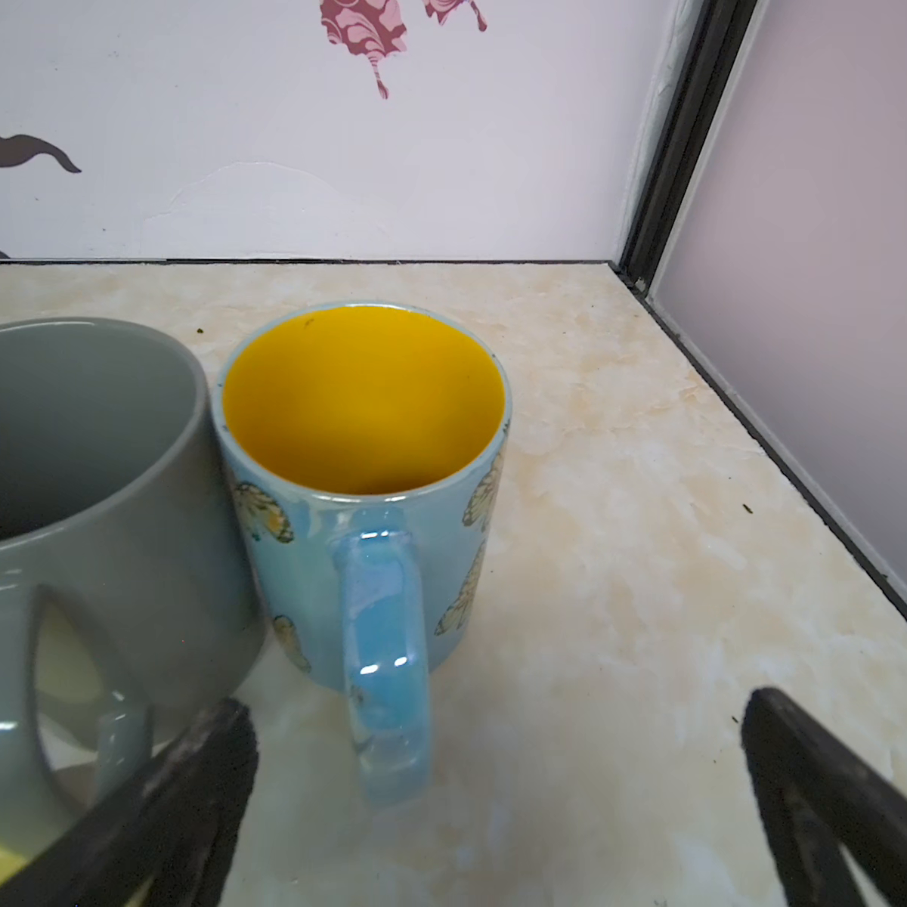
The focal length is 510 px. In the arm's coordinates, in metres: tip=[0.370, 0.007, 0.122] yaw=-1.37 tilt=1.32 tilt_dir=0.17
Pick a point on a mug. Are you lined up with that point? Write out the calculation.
Mug: at (363, 401)
Where the gripper would land if lowered vertically: (450, 865)
Error right in the picture ~ -0.046 m
Error up in the picture ~ 0.115 m
Picture right, in the arm's axes = (cos(yaw), sin(yaw)) = (cos(-1.37), sin(-1.37)) = (0.199, -0.980)
Picture up, in the arm's axes = (-sin(yaw), cos(yaw)) = (0.980, 0.199)
Move = error right * picture right + error up * picture up = -0.046 * (0.199, -0.980) + 0.115 * (0.980, 0.199) = (0.104, 0.068) m
Goal = tip + move = (0.370, 0.007) + (0.104, 0.068) = (0.474, 0.075) m
Length of the move = sqrt(0.104**2 + 0.068**2) = 0.124 m
Lined up (within 0.02 m)? 0.124 >= 0.02, so no
